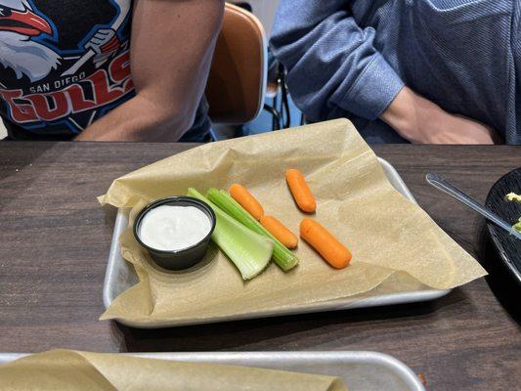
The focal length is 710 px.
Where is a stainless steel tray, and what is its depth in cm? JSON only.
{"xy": [129, 279], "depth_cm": 51.5}
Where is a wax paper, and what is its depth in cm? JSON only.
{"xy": [340, 210], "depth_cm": 58.0}
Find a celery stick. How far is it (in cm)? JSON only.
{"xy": [253, 225], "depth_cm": 56.1}
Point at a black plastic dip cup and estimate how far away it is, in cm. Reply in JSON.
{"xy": [184, 253], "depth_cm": 51.1}
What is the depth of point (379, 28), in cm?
70.6
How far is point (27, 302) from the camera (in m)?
0.50
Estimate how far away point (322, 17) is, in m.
0.70
